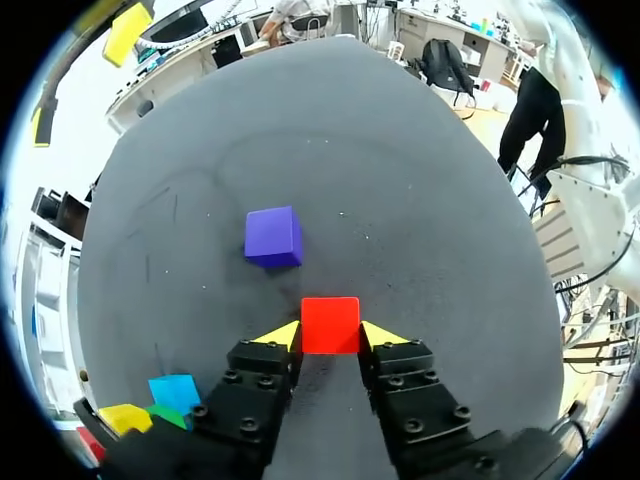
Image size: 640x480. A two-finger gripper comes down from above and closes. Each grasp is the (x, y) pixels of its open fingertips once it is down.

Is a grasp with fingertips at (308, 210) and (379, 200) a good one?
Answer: No

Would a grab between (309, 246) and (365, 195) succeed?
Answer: No

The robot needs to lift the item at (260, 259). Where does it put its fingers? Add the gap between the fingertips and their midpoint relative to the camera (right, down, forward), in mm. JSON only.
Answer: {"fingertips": [[235, 250], [329, 238]], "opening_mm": 72, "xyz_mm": [-35, 0, 146]}

